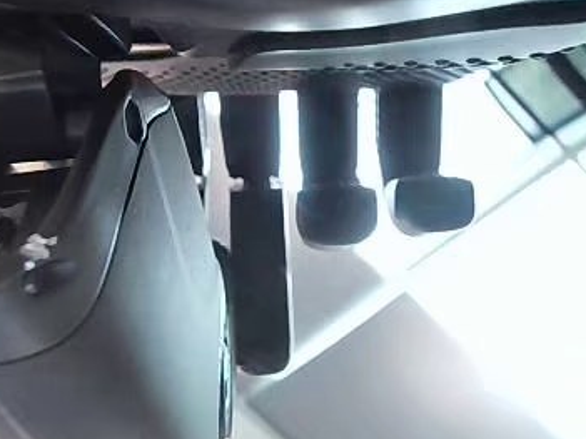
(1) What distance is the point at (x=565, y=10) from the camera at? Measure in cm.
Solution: 6 centimeters
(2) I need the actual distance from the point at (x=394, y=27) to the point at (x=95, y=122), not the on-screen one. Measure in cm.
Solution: 5 centimeters
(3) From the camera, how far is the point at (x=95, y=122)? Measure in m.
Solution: 0.06 meters
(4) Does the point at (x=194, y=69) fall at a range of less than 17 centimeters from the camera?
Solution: Yes
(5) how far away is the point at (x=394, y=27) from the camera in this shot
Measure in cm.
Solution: 7 centimeters
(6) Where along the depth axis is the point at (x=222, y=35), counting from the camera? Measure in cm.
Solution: 7 centimeters
